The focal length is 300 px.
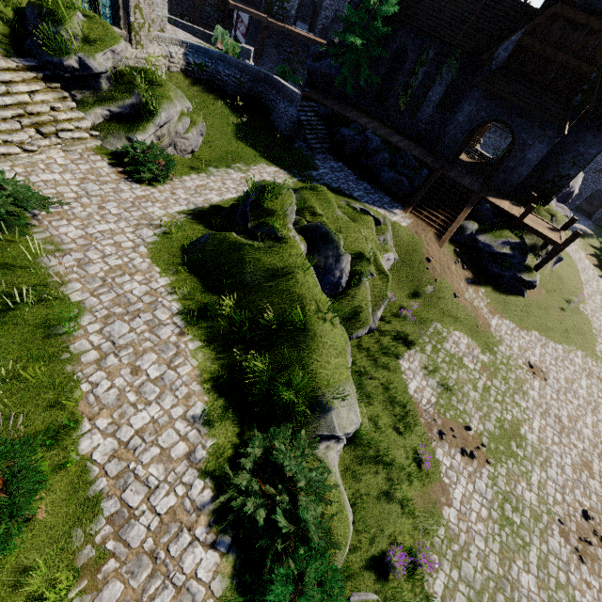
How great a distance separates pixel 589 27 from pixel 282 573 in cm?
2704

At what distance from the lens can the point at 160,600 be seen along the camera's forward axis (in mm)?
4902

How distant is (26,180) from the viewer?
8578 millimetres

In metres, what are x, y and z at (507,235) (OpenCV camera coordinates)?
(13.01, -4.12, 18.97)

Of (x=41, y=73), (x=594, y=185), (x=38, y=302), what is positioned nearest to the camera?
(x=38, y=302)

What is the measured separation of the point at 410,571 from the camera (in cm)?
794

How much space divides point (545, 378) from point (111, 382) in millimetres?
19577

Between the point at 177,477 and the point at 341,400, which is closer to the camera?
the point at 177,477

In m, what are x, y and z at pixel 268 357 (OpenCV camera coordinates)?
(-0.84, 1.47, 7.80)

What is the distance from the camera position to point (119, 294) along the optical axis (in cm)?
771

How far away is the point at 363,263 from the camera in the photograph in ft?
43.8

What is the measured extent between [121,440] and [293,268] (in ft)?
19.0

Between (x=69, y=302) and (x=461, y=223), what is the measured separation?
20.8 meters

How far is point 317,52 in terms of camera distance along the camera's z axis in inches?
923

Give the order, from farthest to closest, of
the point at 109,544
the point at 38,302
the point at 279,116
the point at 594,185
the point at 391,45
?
the point at 594,185, the point at 391,45, the point at 279,116, the point at 38,302, the point at 109,544

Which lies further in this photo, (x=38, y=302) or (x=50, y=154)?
(x=50, y=154)

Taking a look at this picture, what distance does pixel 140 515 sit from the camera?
5.38 m

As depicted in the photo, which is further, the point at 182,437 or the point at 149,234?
the point at 149,234

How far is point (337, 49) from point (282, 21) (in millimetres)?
18883

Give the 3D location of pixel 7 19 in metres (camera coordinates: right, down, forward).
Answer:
(-10.78, -10.37, 11.08)

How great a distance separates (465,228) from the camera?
19.3 m

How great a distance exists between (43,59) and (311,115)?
50.1ft

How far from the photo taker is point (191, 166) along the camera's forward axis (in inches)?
544
